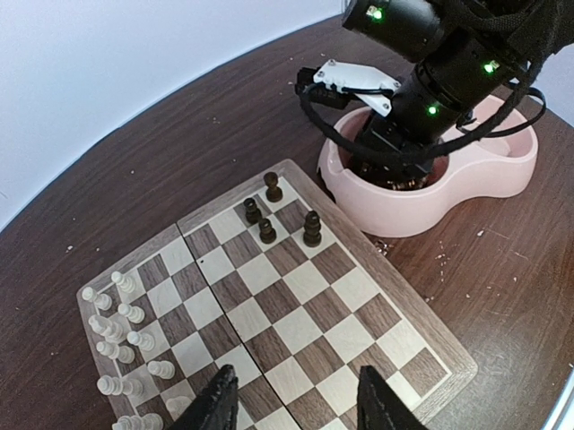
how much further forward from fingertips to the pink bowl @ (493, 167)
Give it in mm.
Depth-wise, along the approach, the pink bowl @ (493, 167) lies in front of the fingers by 218 millimetres.
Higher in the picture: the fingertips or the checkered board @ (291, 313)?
The checkered board @ (291, 313) is higher in the picture.
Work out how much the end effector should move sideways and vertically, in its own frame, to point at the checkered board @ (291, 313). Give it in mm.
The sideways and vertical offset from the gripper's axis to the checkered board @ (291, 313) is 5 millimetres left and 80 millimetres down.
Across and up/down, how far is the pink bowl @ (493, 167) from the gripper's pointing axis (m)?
In the gripper frame, pointing the fingers straight at the pink bowl @ (493, 167) calls for a shift of 0.214 metres right and 0.028 metres up.
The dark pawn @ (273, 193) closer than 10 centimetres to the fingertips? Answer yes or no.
No.
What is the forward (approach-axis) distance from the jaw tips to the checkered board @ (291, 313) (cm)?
Counting only the direction the gripper points, the checkered board @ (291, 313) is ahead of the jaw tips by 12.7 centimetres.
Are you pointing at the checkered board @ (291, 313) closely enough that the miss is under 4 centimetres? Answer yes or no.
No.
